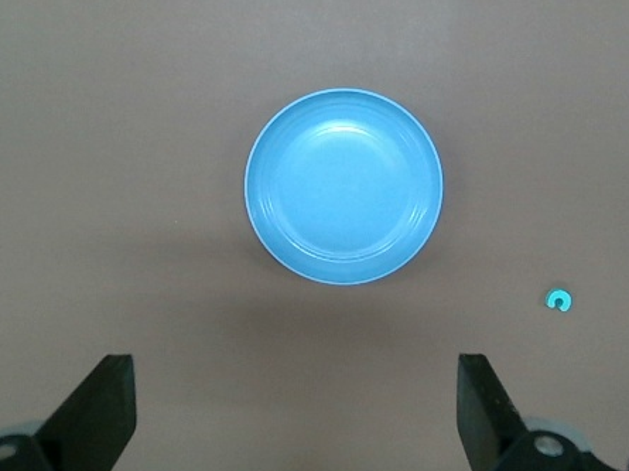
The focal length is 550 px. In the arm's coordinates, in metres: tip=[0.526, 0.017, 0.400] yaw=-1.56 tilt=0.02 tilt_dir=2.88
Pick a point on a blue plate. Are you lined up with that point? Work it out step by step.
Blue plate: pixel (345, 181)
Where the gripper would land: (324, 177)
Gap right in the image ≈ 0.022 m
Gap up in the image ≈ -0.004 m
Image right, in the arm's axes = (cos(yaw), sin(yaw)) = (cos(-1.56), sin(-1.56)) = (0.011, -1.000)
Image up, in the arm's axes = (-sin(yaw), cos(yaw)) = (1.000, 0.011)
Move = gap right · image right + gap up · image up = 0.022 · (0.011, -1.000) + (-0.004) · (1.000, 0.011) = (-0.004, -0.022) m
Goal = tip + move = (0.526, 0.017) + (-0.004, -0.022) = (0.522, -0.005) m
Length of the move = √((-0.004)² + (-0.022)²) = 0.022 m
Lined up (within 0.02 m)? 0.022 ≥ 0.02, so no
